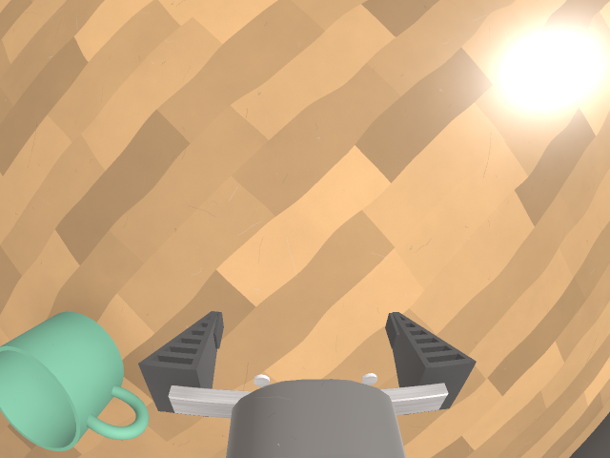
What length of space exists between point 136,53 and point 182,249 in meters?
0.15

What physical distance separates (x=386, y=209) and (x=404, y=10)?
15.5cm

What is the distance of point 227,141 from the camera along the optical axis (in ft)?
0.73

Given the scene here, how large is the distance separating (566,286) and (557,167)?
109 millimetres

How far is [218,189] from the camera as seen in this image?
224 mm

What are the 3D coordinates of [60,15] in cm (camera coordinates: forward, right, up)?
(19.8, -20.4, 18.3)

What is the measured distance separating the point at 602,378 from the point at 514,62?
0.36 meters

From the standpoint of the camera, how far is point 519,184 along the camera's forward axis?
24.0cm

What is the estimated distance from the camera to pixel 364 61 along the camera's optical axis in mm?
222

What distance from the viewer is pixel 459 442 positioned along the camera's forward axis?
262 millimetres

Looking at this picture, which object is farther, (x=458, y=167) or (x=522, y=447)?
(x=522, y=447)

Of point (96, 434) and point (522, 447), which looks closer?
point (96, 434)

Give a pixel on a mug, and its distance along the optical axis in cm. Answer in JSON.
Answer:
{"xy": [76, 373], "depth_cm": 17.2}

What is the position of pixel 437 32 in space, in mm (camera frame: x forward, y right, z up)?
(223, 105, 151)

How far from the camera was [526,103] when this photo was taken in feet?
0.77

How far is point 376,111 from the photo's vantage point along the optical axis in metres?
0.23

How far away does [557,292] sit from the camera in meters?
0.25
